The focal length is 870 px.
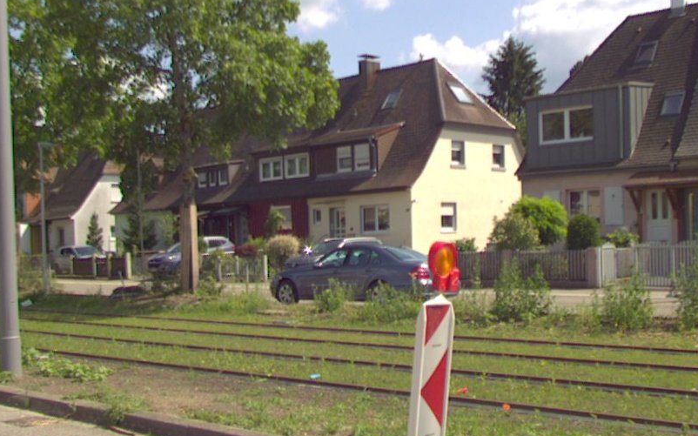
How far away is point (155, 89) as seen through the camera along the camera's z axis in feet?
82.9

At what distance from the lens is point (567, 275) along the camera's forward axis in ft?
78.9

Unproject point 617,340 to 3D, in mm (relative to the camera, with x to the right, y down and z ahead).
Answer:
(4193, 1871, 13513)

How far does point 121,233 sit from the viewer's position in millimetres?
51449

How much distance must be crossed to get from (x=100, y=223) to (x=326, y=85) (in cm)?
3578

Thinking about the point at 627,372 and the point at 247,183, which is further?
the point at 247,183

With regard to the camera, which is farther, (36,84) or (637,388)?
(36,84)

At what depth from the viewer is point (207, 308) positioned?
22.1 metres

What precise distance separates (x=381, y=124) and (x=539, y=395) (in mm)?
31803

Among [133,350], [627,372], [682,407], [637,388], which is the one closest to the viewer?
[682,407]

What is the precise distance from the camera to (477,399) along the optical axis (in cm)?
908

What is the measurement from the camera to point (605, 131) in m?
29.8

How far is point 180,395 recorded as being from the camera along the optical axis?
394 inches

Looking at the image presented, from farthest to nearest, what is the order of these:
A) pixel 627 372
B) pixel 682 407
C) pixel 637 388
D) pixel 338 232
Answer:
pixel 338 232 > pixel 627 372 > pixel 637 388 > pixel 682 407

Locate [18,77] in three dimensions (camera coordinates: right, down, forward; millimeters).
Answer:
(-11980, -4929, 31680)

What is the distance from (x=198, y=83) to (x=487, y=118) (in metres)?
17.4

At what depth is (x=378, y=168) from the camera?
1481 inches

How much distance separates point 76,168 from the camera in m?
31.8

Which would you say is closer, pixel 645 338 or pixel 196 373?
pixel 196 373

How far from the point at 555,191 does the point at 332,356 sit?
19.3 meters

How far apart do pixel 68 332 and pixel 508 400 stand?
1283 centimetres

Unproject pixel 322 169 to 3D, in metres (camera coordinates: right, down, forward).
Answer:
(-1.21, -2.16, 39.98)

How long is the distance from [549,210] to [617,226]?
3705 mm
